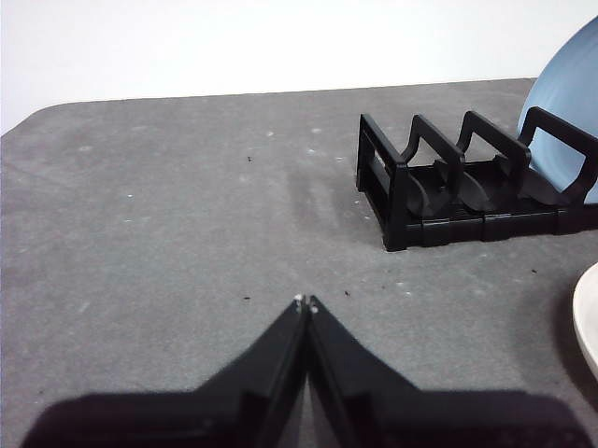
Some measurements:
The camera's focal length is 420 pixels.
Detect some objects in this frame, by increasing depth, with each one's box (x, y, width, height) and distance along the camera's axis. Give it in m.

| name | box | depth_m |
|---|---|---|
| black dish rack | [357, 107, 241, 144] | 0.355 |
| light blue plate | [519, 17, 79, 186] | 0.434 |

